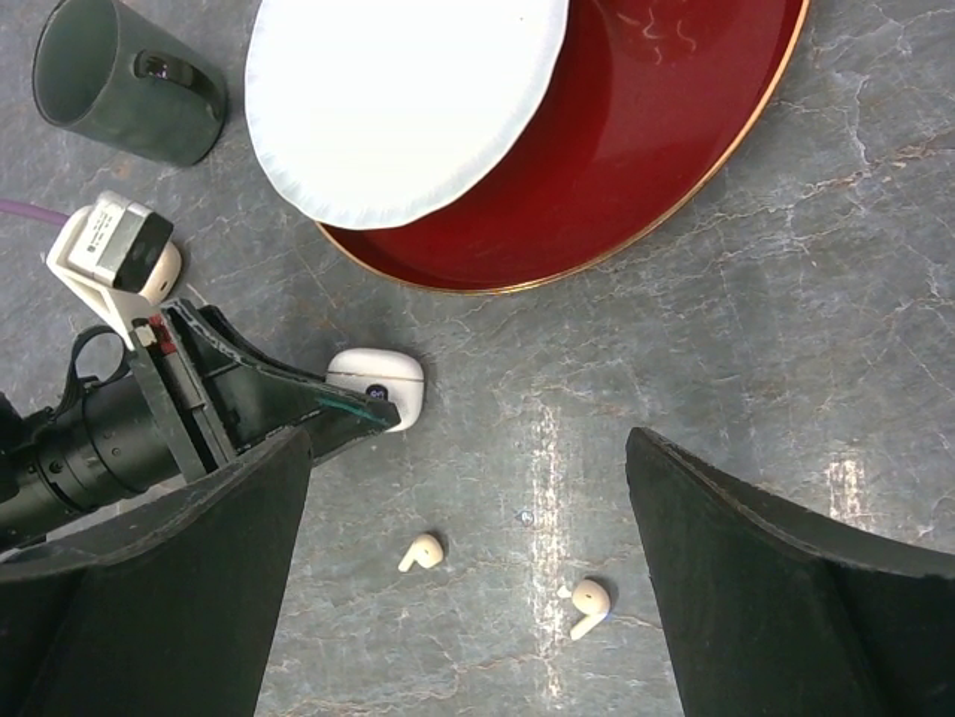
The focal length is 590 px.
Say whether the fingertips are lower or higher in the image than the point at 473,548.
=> In the image, the fingertips appear higher than the point at 473,548.
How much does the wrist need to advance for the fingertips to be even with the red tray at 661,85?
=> The red tray at 661,85: 20.7cm.
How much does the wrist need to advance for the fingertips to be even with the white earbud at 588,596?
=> The white earbud at 588,596: 1.3cm.
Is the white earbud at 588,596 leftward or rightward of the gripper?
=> Right, judging by the image.
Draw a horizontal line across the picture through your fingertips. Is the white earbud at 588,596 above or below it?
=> In the picture, the white earbud at 588,596 is below the fingertips.
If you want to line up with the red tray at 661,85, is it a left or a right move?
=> I'm going with right.
